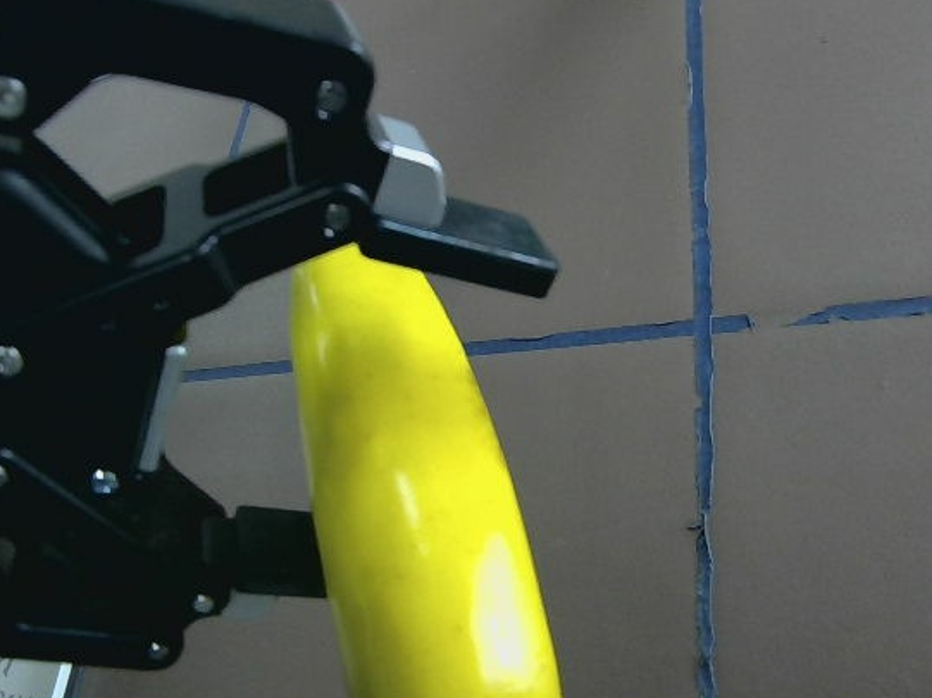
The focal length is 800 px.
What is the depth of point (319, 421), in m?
0.152
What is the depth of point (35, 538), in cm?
14.7
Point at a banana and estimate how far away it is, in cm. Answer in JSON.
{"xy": [424, 543], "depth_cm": 13.1}
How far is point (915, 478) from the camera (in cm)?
35.3
